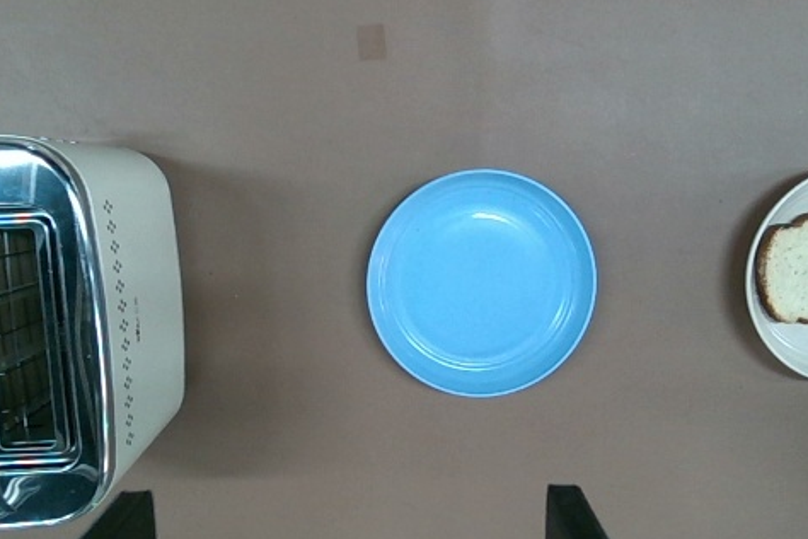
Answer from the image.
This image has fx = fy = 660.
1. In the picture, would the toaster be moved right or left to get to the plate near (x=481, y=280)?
Right
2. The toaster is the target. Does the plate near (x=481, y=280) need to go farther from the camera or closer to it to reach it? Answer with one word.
Closer
